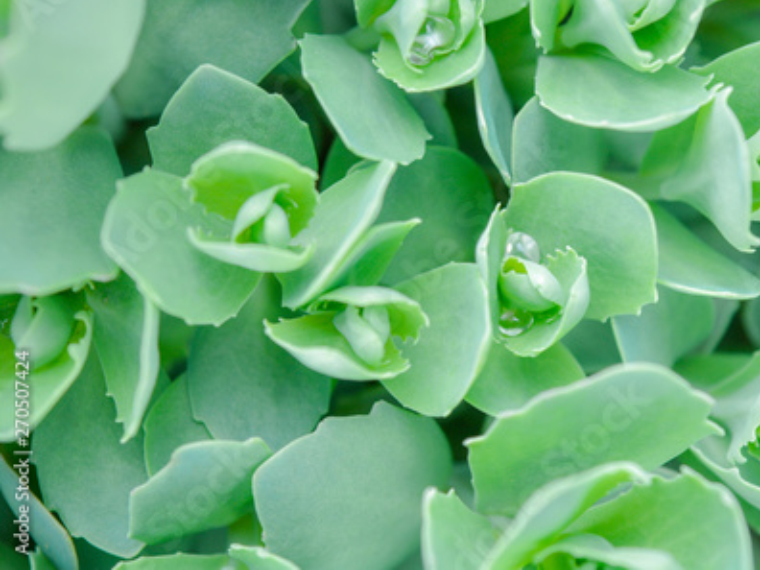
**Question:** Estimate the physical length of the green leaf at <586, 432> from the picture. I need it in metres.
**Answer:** 0.048 metres, roughly.

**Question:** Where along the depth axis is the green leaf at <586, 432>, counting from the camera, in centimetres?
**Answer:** The green leaf at <586, 432> sits about 31.5 centimetres away.

